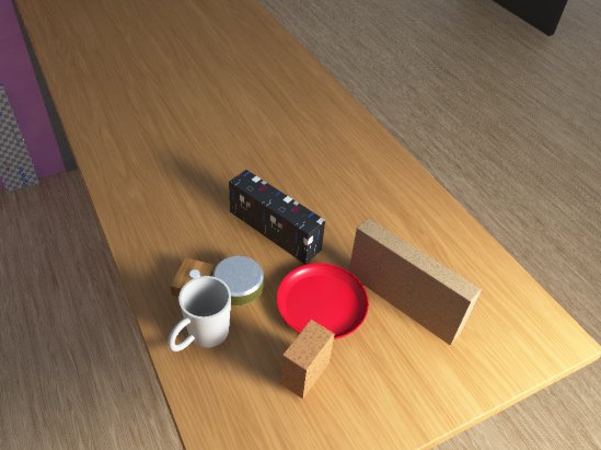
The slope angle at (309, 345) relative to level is 0°.
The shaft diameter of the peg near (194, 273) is 0.017 m.
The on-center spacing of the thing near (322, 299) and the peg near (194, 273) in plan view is 0.215 m.
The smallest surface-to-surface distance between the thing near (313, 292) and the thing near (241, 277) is 0.028 m.
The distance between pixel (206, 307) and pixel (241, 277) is 0.075 m.
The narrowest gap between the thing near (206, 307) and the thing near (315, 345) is 0.108 m.
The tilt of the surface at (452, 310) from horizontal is 90°.
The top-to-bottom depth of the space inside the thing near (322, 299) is 0.014 m.
